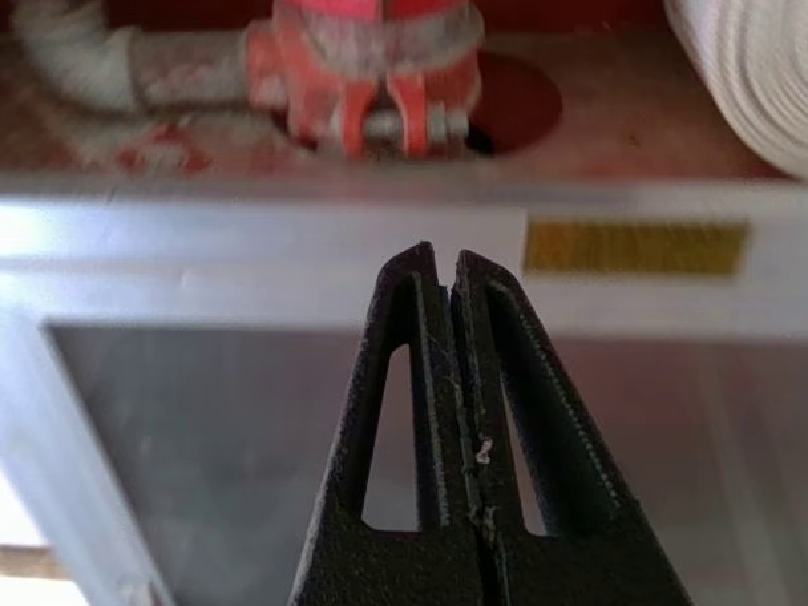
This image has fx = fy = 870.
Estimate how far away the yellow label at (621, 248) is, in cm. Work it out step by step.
Physical size: about 8.7 cm
Edges: (525, 248), (743, 250)
Size in pixels = sqrt((743 - 525)^2 + (250 - 248)^2) = 218 px
Depth = focal length * physical size / size in pixels = 870 * 8.7 / 218 = 34.7 cm
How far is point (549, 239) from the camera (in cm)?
35.2
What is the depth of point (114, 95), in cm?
40.3
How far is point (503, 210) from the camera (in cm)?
34.5
